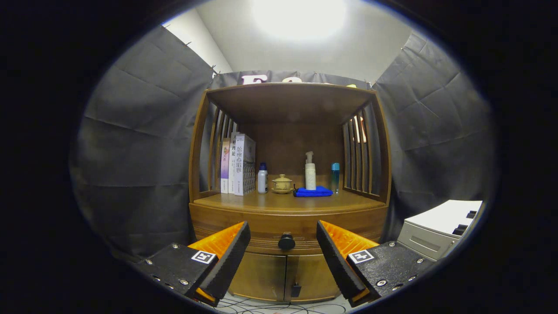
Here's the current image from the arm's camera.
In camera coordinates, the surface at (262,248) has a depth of 0.291 m.
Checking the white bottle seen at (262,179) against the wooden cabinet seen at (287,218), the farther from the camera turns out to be the white bottle.
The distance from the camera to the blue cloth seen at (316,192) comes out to 0.489 m.
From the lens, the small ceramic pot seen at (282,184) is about 0.541 m away.
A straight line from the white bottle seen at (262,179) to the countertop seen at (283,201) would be 0.165 m long.
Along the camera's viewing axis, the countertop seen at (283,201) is 0.414 m out.
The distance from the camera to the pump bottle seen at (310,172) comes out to 0.580 m.
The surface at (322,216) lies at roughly 0.297 m from the camera.
